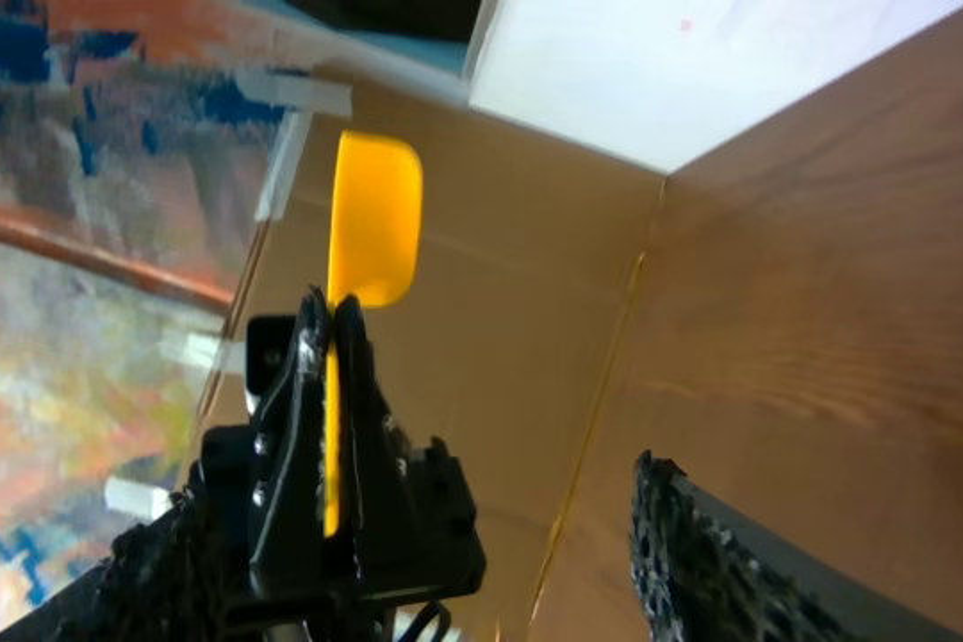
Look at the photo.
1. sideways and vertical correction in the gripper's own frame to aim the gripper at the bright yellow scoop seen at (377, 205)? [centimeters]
left: 1.0 cm, up: 2.6 cm
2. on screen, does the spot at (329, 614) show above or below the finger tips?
below
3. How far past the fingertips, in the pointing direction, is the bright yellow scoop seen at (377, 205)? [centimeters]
11.5 cm
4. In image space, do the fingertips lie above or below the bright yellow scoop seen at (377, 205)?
below
